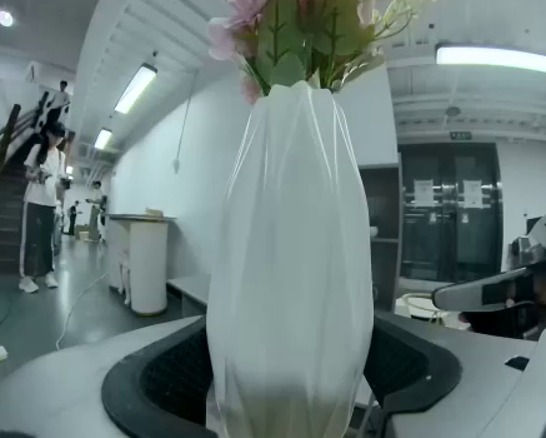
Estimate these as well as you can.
Report the depth value at the surface at (391, 118).
Answer:
74cm
Who is nearer to the camera, the surface at (155, 148) or the surface at (186, 212)?
Answer:
The surface at (186, 212)
Is the surface at (422, 110) more than 400cm from where the picture was taken? Answer yes or no.
Answer:
No
Need depth of the surface at (195, 99) from the camera.
Answer:
176cm
I'm trying to figure out if the surface at (381, 222) or the surface at (414, 118) is closer to the camera. Which?
Answer:
The surface at (381, 222)
In the actual world, the surface at (381, 222) is how far from the surface at (422, 110)?
Answer:
253cm
What's the as-the-crow-flies distance from the surface at (186, 212) to the surface at (391, 118)?
Answer:
162cm
